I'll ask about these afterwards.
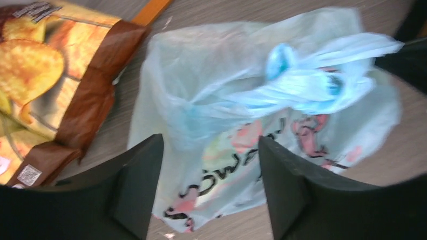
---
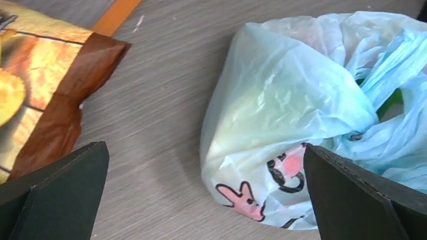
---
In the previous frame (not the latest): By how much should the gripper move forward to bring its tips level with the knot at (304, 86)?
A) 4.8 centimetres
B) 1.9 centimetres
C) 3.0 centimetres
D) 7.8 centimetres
A
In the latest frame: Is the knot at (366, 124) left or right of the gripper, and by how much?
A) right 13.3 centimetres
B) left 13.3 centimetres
A
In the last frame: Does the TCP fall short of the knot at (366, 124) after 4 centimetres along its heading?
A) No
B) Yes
B
